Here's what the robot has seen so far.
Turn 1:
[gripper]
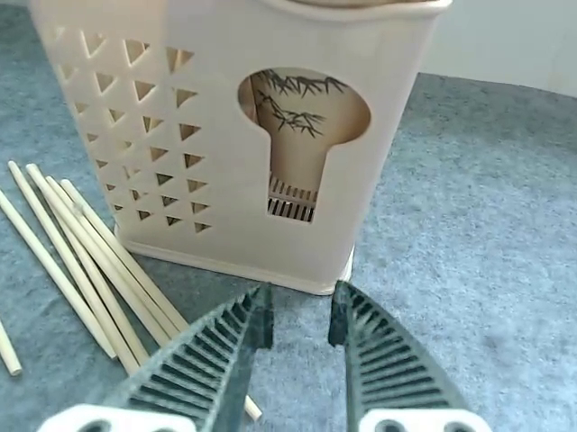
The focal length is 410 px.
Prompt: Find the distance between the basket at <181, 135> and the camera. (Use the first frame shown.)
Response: 175 millimeters

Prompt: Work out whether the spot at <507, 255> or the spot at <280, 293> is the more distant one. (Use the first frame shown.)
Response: The spot at <507, 255>

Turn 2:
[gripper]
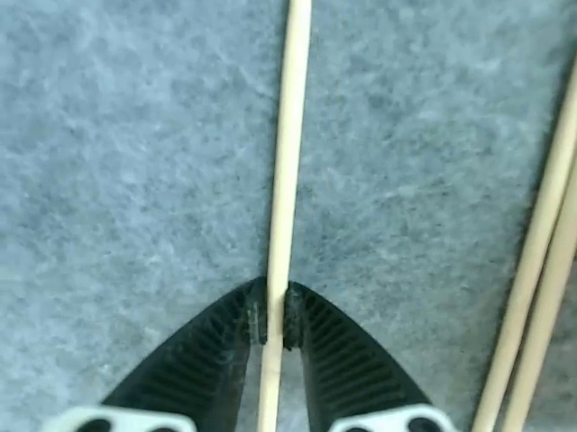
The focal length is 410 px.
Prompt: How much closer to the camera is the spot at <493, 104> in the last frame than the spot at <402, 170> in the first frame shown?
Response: 213 millimeters

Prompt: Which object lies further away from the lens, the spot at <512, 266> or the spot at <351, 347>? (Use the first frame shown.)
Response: The spot at <512, 266>

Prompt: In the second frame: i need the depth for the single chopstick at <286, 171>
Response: 104 millimeters

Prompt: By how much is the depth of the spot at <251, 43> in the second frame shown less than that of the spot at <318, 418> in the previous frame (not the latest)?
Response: 91 millimeters

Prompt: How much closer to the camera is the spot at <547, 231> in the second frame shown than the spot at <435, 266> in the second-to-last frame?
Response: 142 millimeters

